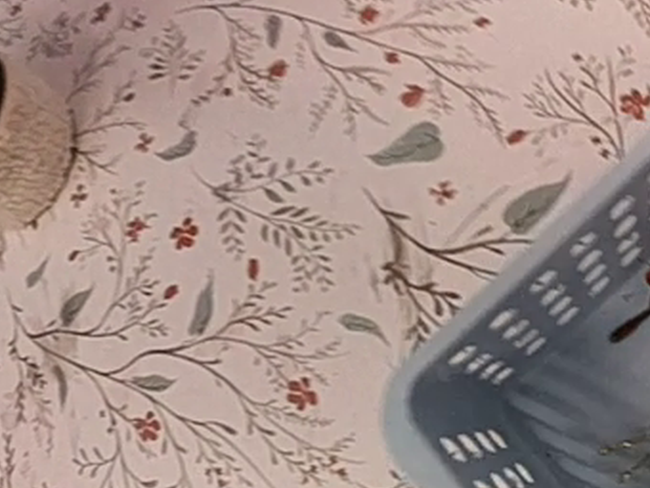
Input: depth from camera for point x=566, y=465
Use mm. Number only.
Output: 209
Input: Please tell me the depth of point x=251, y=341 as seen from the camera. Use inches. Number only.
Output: 11.3
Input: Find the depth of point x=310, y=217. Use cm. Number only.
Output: 29.0
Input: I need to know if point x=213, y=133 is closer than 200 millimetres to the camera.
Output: no
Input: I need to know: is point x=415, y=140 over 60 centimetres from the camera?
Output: no
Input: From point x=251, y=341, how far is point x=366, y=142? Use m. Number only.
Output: 0.101
